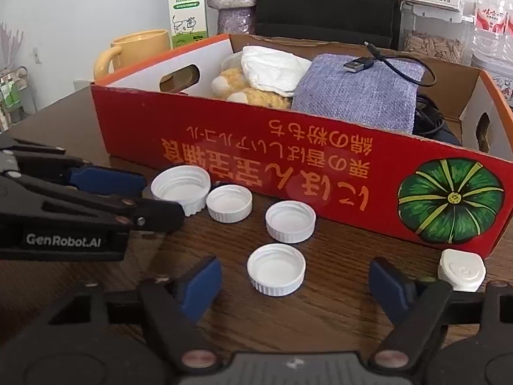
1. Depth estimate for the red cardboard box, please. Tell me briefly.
Close to 16.4 cm.
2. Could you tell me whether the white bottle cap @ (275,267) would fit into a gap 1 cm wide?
no
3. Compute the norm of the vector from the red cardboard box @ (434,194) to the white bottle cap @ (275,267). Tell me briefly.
About 9.3 cm, straight-line.
